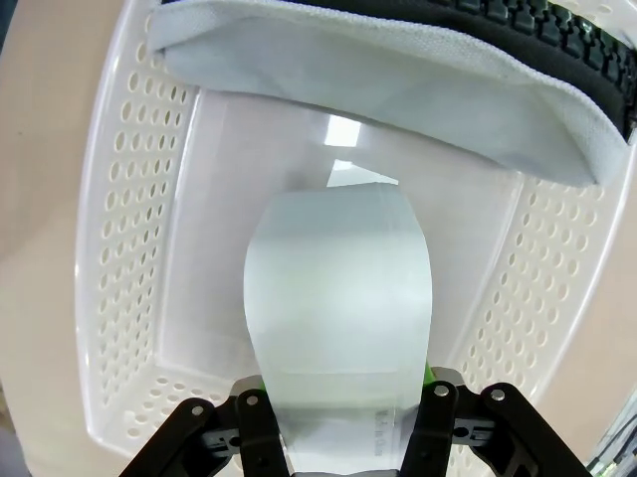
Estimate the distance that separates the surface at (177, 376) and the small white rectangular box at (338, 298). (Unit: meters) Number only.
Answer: 0.170
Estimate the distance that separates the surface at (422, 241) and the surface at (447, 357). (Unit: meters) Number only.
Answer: 0.152
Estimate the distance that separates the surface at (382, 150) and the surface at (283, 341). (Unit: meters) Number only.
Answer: 0.126
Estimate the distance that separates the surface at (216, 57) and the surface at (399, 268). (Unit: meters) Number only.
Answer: 0.100
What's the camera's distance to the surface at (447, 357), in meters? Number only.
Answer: 0.211
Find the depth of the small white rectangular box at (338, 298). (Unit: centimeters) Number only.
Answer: 8.6
